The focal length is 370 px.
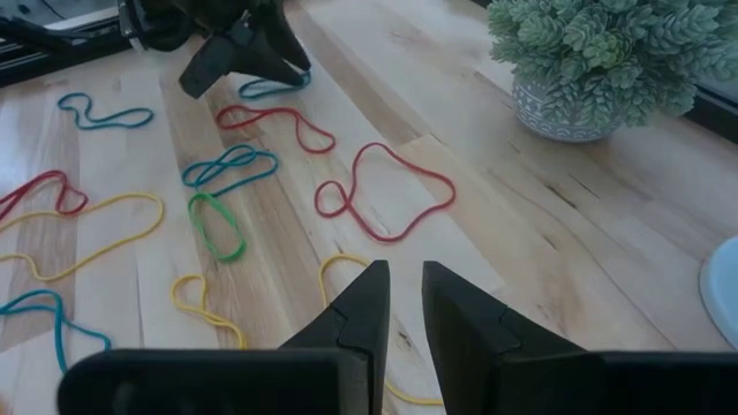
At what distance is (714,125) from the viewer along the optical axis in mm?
296

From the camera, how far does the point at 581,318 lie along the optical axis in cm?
21.6

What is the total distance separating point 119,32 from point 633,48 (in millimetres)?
579

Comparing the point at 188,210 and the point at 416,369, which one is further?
the point at 188,210

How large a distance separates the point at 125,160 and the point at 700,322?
1.496 ft

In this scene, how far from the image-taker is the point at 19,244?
0.30 m

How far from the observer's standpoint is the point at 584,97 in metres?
0.24

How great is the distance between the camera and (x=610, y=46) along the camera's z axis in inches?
8.24

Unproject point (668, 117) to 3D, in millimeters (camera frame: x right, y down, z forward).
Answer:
(253, -79, 315)

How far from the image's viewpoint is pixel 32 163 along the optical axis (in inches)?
14.38

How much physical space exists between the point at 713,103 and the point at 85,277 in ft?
1.63

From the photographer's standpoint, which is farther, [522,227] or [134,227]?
[134,227]

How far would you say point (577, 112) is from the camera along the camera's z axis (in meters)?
0.25

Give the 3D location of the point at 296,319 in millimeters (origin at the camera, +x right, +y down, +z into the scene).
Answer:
(-46, 69, 235)

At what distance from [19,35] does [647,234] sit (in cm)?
67.4

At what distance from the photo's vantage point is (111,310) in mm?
252

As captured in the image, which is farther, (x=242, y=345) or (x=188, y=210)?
(x=188, y=210)
